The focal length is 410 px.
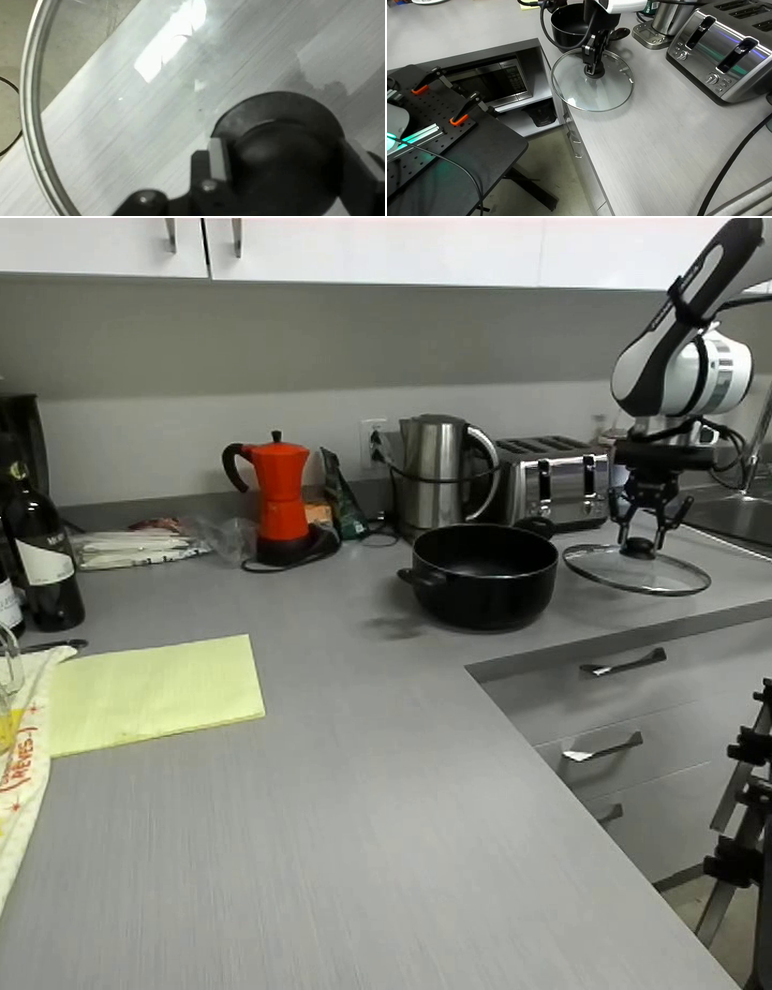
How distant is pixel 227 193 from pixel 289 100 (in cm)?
5.7

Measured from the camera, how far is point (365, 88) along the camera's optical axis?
0.25 metres

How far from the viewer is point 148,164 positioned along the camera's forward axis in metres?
0.27

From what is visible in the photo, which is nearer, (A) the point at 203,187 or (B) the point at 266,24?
(A) the point at 203,187

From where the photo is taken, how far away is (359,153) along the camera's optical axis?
150 mm

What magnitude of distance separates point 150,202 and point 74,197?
0.605ft

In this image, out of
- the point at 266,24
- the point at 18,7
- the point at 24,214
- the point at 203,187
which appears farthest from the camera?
the point at 18,7

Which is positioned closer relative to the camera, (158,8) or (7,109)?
(158,8)

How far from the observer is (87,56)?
0.829 ft

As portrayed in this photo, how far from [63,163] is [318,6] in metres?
0.19

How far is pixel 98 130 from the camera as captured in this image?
0.880 feet

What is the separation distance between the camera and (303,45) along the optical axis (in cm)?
24.7

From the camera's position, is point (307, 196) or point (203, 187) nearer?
point (203, 187)

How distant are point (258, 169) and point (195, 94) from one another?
11.4cm

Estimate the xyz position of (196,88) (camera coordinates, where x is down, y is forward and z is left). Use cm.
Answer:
(-1.3, 25.7, -0.2)

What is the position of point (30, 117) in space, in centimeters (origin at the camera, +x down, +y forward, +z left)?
(0.5, 20.4, 8.0)

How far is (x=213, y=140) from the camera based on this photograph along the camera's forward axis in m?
0.16

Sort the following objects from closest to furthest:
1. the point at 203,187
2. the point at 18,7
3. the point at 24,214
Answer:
1. the point at 203,187
2. the point at 24,214
3. the point at 18,7

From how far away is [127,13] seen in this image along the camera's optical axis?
9.79 inches

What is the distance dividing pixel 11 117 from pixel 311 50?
119.4 centimetres

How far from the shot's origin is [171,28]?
9.82 inches

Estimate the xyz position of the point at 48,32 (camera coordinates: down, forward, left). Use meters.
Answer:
(-0.036, 0.199, 0.069)

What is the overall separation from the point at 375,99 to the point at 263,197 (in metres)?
0.14
